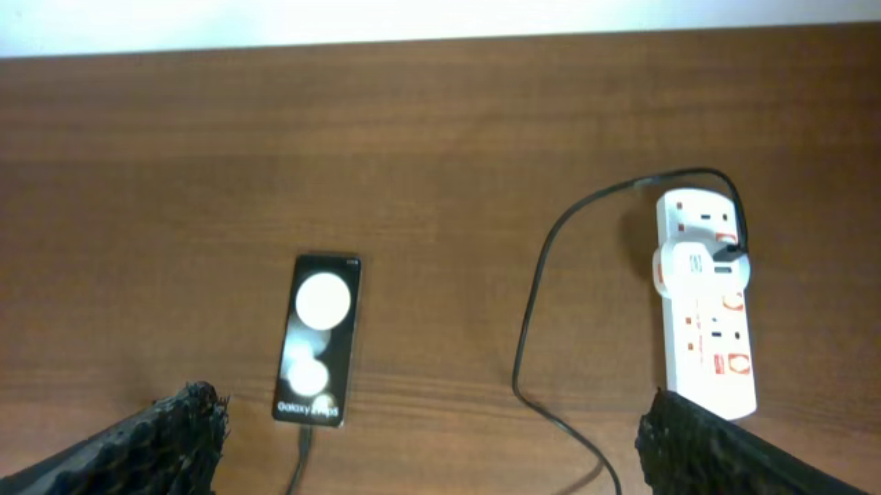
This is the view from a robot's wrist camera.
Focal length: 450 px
A point further along the ray from the phone past the white elongated power strip lies on which side of the white elongated power strip, right or left? Right
Suppose a calibration error shifted a marker from the white elongated power strip to the phone. In which direction is the shift, left or right? Left
